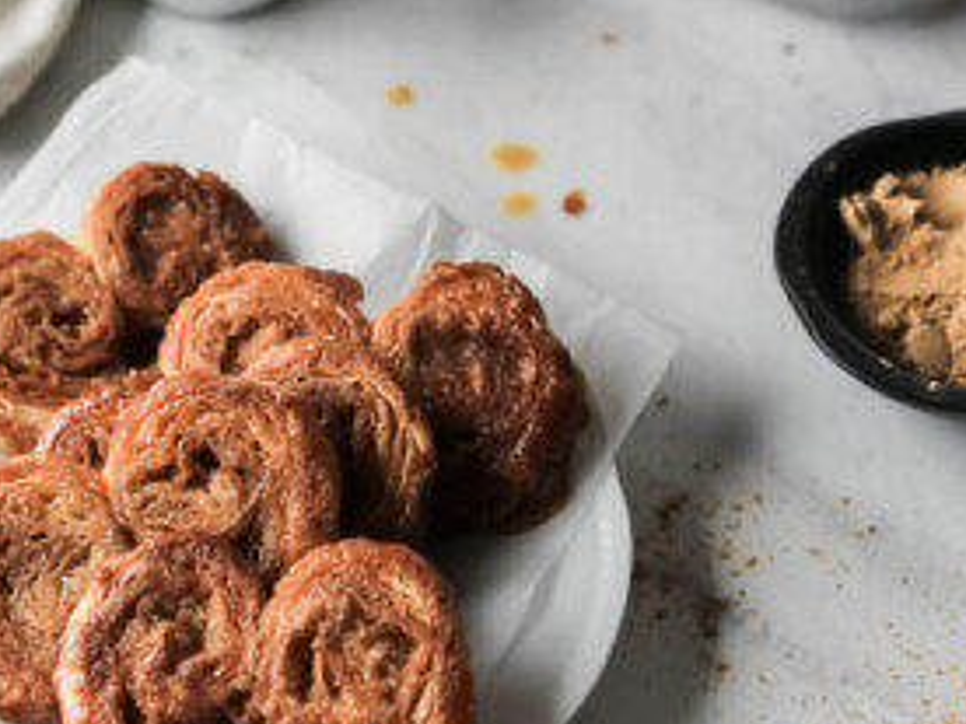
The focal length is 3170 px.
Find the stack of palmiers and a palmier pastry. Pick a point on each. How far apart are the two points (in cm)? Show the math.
Stack of palmiers: at (229, 508), depth ~ 61.3 cm
Palmier pastry: at (264, 697), depth ~ 59.3 cm
Difference across the image ~ 3.4 cm
Depth difference = 61.3 - 59.3 = 2.0 cm
Total distance = sqrt(difference across the image**2 + depth difference**2) = sqrt(3.4**2 + 2.0**2) = 3.9 cm
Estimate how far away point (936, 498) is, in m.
0.662
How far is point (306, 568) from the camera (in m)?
0.601
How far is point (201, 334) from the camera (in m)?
0.645
